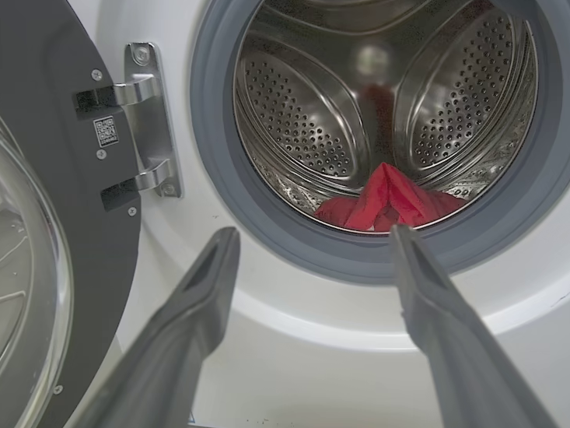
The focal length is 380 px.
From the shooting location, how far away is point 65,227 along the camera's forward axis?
296 mm

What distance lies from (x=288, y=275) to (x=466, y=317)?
36.0cm

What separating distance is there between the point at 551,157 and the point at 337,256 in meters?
0.22

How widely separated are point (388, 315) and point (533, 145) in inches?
9.13

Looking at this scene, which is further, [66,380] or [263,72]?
[263,72]

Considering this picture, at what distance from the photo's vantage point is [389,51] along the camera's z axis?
63.5cm

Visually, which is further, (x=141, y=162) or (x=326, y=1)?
(x=326, y=1)

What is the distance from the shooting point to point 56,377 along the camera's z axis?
227mm

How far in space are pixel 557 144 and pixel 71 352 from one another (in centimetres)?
43.1

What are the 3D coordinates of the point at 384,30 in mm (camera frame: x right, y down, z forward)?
(163, -301, 620)

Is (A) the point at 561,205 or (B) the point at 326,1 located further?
(B) the point at 326,1

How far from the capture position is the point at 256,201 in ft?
1.29

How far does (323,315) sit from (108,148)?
11.02 inches

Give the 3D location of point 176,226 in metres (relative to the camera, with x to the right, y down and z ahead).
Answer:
(-0.113, 0.013, 0.418)

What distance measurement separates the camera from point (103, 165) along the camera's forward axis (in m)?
0.31

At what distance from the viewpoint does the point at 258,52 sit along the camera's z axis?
0.68 m

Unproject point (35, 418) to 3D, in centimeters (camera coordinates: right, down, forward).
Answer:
(-13.9, 11.4, 22.4)

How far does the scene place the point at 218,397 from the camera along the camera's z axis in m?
0.53

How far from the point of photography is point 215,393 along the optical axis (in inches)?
20.70

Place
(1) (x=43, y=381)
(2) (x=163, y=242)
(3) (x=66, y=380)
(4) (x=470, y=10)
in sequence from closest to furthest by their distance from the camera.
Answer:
(1) (x=43, y=381) → (3) (x=66, y=380) → (2) (x=163, y=242) → (4) (x=470, y=10)

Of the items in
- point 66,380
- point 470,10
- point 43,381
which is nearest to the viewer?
point 43,381

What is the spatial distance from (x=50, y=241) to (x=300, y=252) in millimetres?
239

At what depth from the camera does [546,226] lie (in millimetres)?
343
